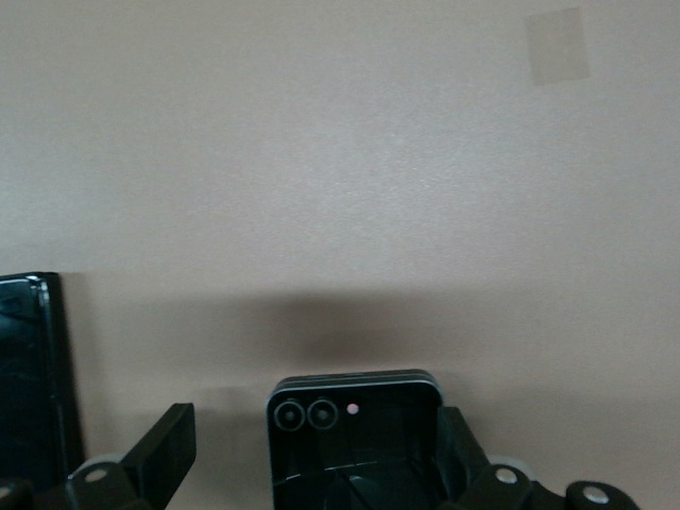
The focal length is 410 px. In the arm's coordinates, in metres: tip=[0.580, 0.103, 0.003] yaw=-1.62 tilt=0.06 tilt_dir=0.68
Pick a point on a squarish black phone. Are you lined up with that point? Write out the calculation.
Squarish black phone: pixel (355, 430)
Where the gripper would land: (317, 415)
Offset right in the image ≈ 0.015 m
Offset up in the image ≈ -0.006 m
Image right, in the arm's axes = (cos(yaw), sin(yaw)) = (cos(-1.62), sin(-1.62)) = (-0.049, -0.999)
Image up, in the arm's axes = (-sin(yaw), cos(yaw)) = (0.999, -0.049)
Move = offset right × image right + offset up × image up = 0.015 × (-0.049, -0.999) + (-0.006) × (0.999, -0.049) = (-0.007, -0.015) m
Goal = tip + move = (0.580, 0.103) + (-0.007, -0.015) = (0.573, 0.088) m
Distance to move = √((-0.007)² + (-0.015)²) = 0.017 m
Lined up (within 0.02 m)? 0.017 < 0.02, so yes
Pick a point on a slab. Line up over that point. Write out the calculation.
Slab: pixel (28, 372)
Where the gripper would land: (317, 415)
Offset right in the image ≈ -0.121 m
Offset up in the image ≈ 0.017 m
Image right, in the arm's axes = (cos(yaw), sin(yaw)) = (cos(-1.62), sin(-1.62)) = (-0.049, -0.999)
Image up, in the arm's axes = (-sin(yaw), cos(yaw)) = (0.999, -0.049)
Move = offset right × image right + offset up × image up = -0.121 × (-0.049, -0.999) + 0.017 × (0.999, -0.049) = (0.023, 0.120) m
Goal = tip + move = (0.580, 0.103) + (0.023, 0.120) = (0.603, 0.223) m
Distance to move = √(0.023² + 0.120²) = 0.122 m
Lined up before moving (within 0.02 m)? 0.122 ≥ 0.02, so no
